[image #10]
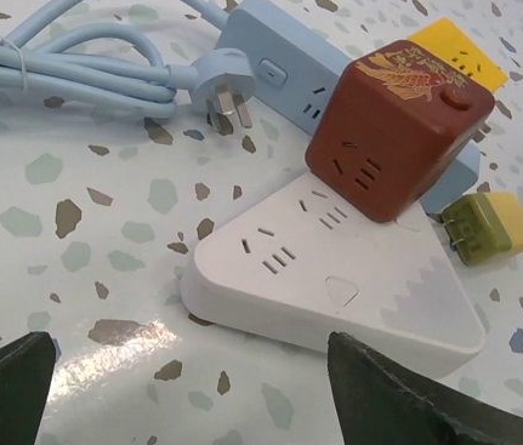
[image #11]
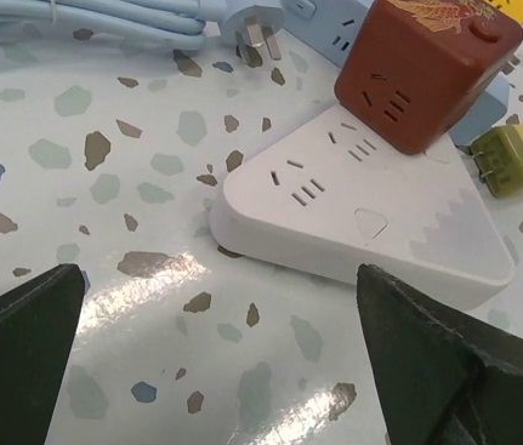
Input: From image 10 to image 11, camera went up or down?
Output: Down
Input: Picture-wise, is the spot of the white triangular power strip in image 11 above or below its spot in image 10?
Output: Above
